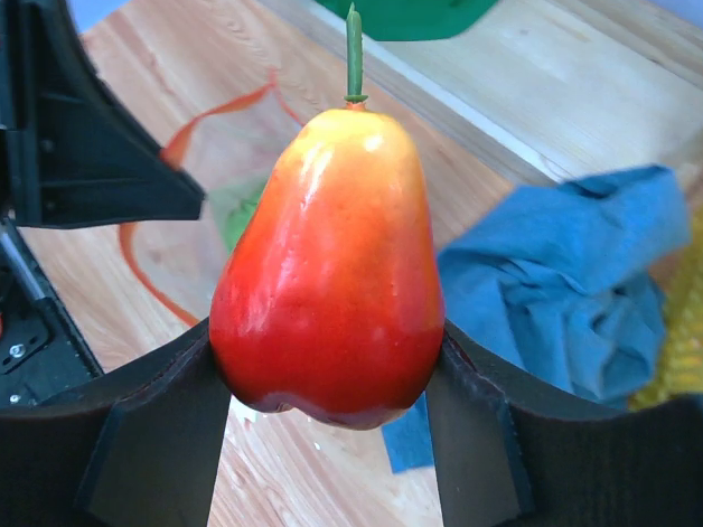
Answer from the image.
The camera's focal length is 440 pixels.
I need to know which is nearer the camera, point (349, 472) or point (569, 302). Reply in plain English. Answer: It's point (569, 302).
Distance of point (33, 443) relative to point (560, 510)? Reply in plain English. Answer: That's roughly 2.6 inches.
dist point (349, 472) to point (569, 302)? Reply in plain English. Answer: Somewhere around 10.3 inches.
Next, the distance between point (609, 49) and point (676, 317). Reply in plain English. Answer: Around 12.9 inches, point to point.
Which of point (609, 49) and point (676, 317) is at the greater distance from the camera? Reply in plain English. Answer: Point (609, 49) lies farther out.
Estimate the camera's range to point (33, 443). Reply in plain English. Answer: The camera is 2.0 inches from point (33, 443).
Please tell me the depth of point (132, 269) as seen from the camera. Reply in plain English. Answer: I'd say 19.5 inches.
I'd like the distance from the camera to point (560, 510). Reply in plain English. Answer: Depth: 2.3 inches.
